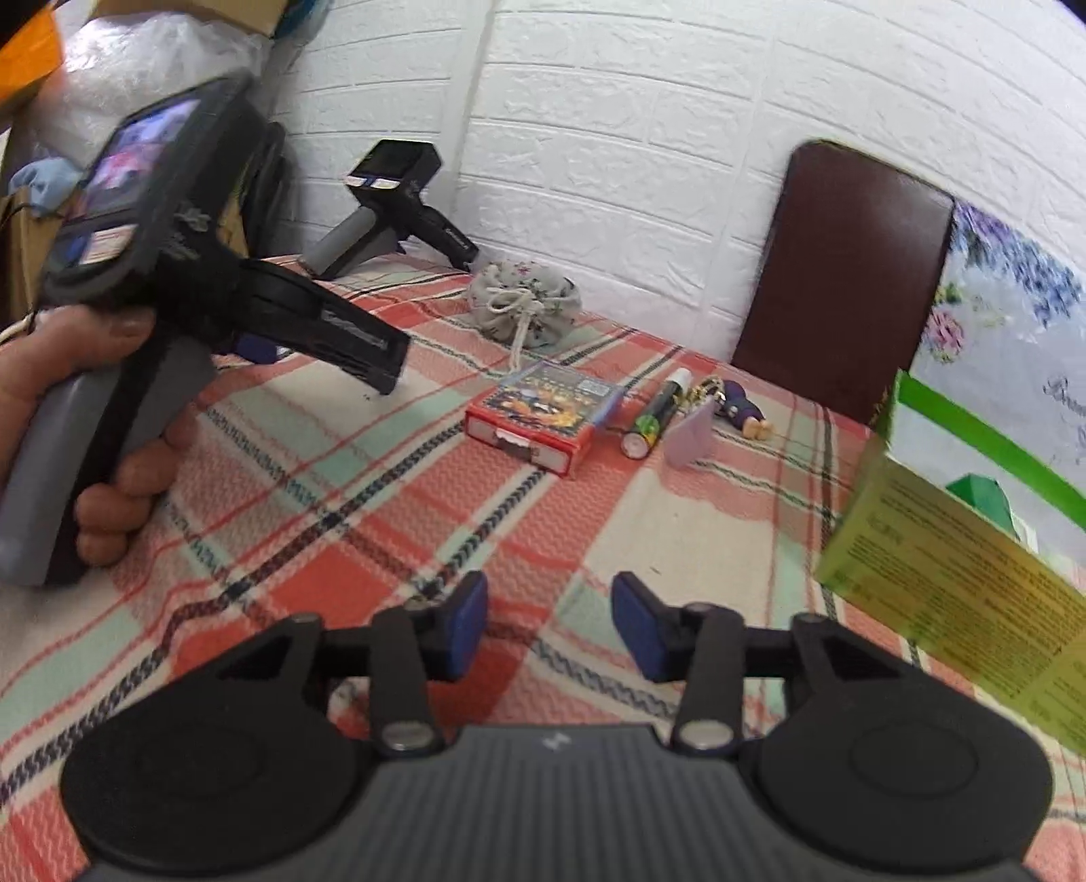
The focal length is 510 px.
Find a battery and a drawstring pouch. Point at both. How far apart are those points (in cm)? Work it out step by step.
Battery: pixel (652, 421), depth ≈ 26.6 cm
Drawstring pouch: pixel (527, 306), depth ≈ 32.2 cm
Difference across the image ≈ 10.8 cm
Depth difference = 32.2 - 26.6 = 5.6 cm
Distance = sqrt(difference across the image^2 + depth difference^2) = sqrt(10.8^2 + 5.6^2) = 12.2 cm
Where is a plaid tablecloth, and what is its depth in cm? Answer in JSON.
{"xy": [353, 489], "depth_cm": 19.3}
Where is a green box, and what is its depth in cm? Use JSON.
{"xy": [951, 584], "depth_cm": 15.7}
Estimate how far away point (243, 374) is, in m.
0.243
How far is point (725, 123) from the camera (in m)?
0.382
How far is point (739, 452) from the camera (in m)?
0.287
